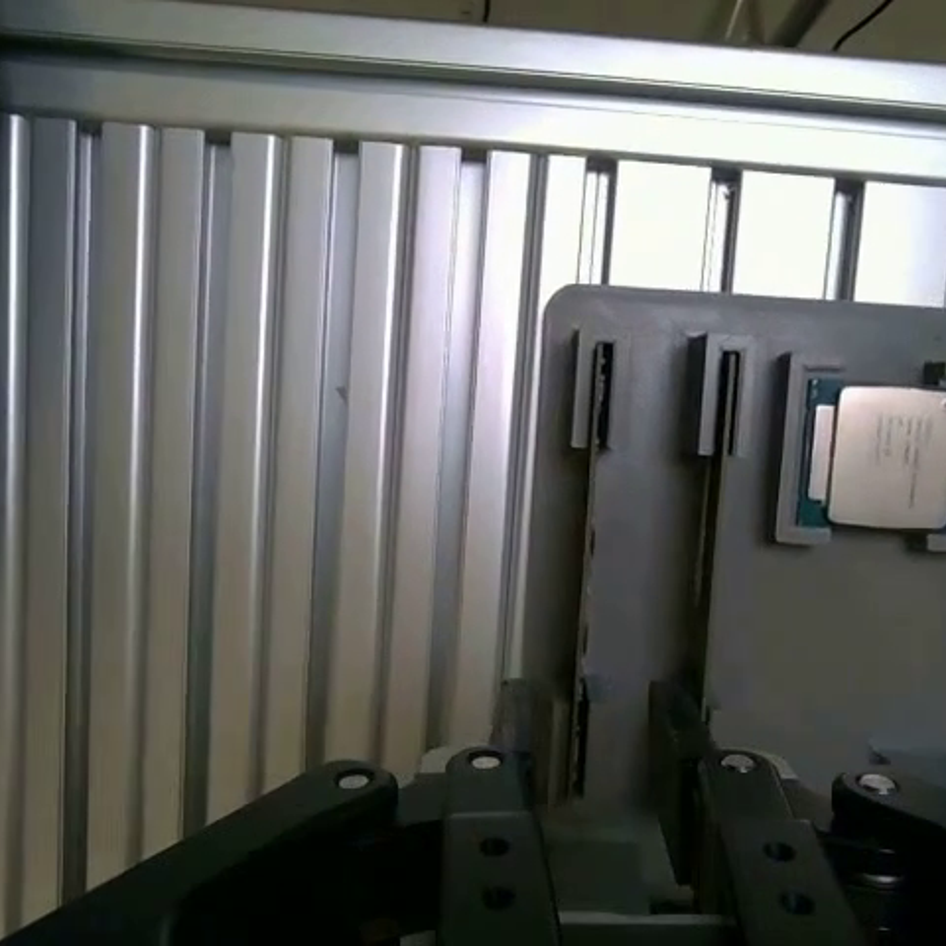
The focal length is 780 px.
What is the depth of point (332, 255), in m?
0.249
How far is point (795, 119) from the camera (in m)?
0.246
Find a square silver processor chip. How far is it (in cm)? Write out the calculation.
Pixel: (893, 462)
Edges: (887, 527), (901, 389)
Size in pixels = sqrt((901 - 887)^2 + (527 - 389)^2) = 139 px
Real size: about 4.1 cm
Distance from the camera = focal length * real size / size in pixels = 780 * 4.1 / 139 = 23.0 cm
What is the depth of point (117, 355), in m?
0.248
